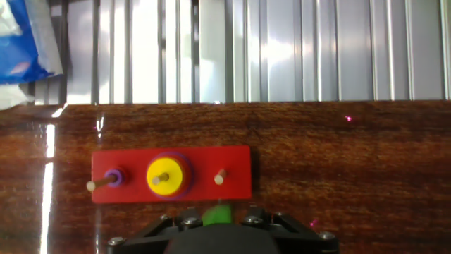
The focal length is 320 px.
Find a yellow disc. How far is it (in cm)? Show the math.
Pixel: (165, 165)
Edges: (151, 189), (178, 162)
Size in the image = sqrt((178 - 151)^2 + (189 - 162)^2) = 38 px
Real size: about 3.7 cm
Depth = focal length * real size / size in the image = 320 * 3.7 / 38 = 31.2 cm
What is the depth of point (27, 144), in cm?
37.1
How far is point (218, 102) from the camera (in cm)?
36.2
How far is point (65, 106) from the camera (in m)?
0.372
